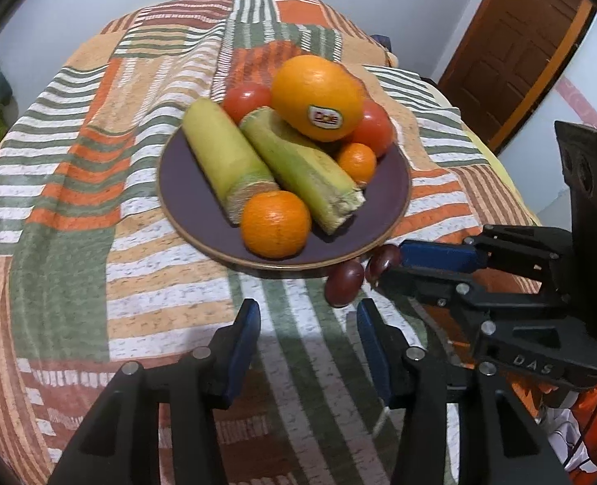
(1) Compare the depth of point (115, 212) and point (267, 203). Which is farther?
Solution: point (115, 212)
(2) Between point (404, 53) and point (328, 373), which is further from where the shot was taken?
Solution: point (404, 53)
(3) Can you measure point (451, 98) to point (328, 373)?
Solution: approximately 226.9 cm
